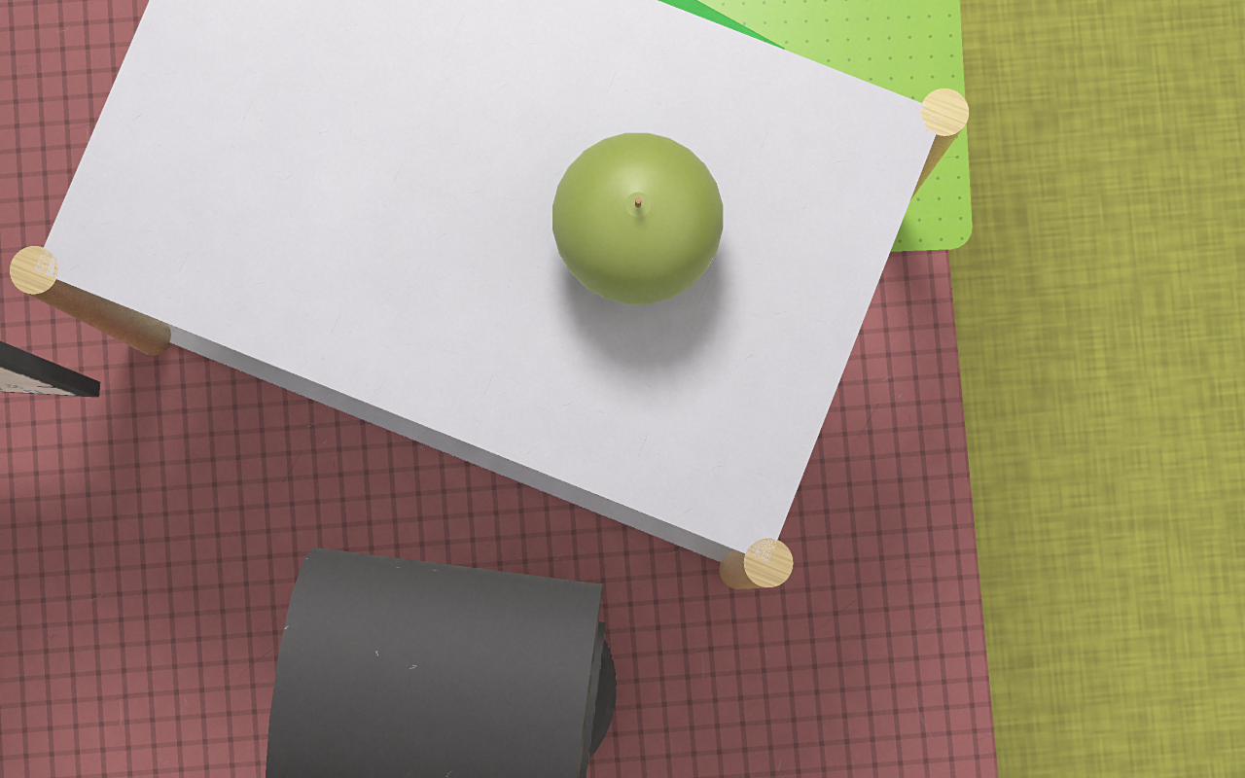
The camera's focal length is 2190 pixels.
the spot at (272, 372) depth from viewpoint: 4.0 feet
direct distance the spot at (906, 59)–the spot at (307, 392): 1.3 feet
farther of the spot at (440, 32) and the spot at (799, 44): the spot at (799, 44)
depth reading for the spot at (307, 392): 4.0 feet
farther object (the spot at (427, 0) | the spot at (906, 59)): the spot at (906, 59)
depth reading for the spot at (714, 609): 3.9 feet
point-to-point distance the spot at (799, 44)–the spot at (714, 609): 1.0 feet
